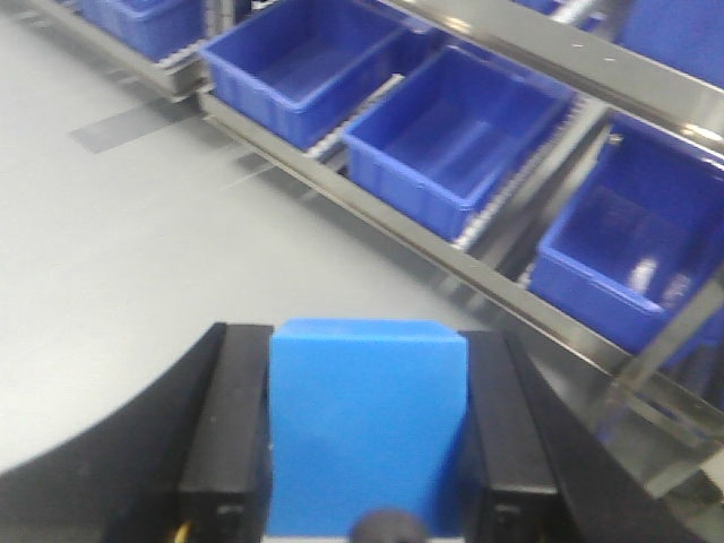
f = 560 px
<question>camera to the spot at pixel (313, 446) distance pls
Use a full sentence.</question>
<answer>The spot at pixel (313, 446) is at a depth of 10.4cm.</answer>
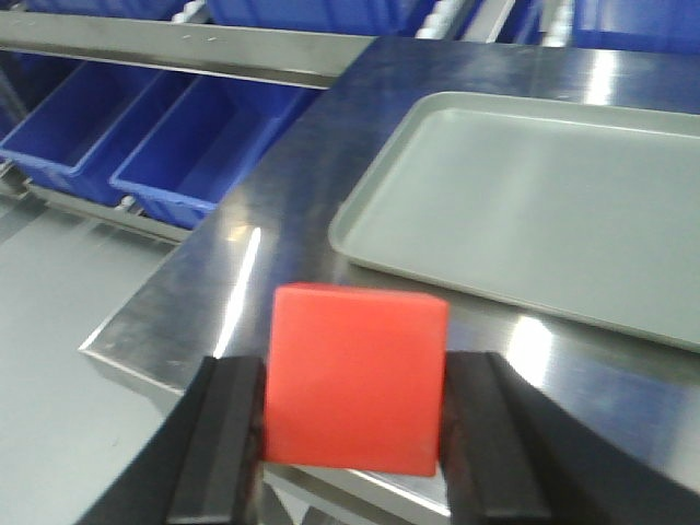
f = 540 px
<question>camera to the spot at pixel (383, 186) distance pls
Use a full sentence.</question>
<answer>The spot at pixel (383, 186) is at a depth of 48.1cm.</answer>
